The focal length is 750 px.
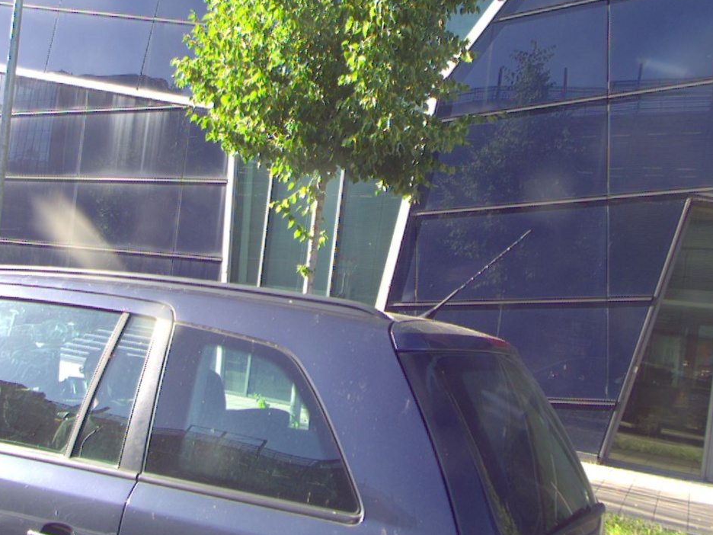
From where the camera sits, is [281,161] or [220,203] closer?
[281,161]

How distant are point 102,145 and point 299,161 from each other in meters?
9.25

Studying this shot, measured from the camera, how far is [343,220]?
1256 centimetres

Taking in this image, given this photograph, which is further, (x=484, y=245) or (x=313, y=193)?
(x=484, y=245)

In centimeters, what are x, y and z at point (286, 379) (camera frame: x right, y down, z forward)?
(-17, 26, 178)

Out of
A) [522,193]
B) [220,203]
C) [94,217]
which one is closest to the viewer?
[522,193]

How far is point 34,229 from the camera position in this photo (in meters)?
15.4

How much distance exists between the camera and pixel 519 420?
6.32 feet

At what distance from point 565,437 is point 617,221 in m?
9.16

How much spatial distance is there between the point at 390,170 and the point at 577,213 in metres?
4.66

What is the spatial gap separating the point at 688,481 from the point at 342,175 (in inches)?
251

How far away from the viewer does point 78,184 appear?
1499cm

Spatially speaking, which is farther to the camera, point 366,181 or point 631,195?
point 631,195

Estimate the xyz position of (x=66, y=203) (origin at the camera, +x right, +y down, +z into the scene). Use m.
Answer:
(-6.00, -1.28, 15.02)

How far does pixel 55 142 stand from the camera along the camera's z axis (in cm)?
1533

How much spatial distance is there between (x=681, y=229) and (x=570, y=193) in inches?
58.2

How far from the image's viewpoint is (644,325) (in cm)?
1067

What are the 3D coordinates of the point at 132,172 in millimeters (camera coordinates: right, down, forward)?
(-4389, -1796, 14380)

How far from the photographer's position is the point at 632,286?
10.8 metres

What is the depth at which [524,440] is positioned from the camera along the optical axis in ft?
6.33

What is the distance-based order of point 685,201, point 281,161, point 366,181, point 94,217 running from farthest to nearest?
point 94,217
point 685,201
point 366,181
point 281,161

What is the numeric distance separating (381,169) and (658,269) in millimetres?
5025

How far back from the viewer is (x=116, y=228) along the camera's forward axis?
569 inches
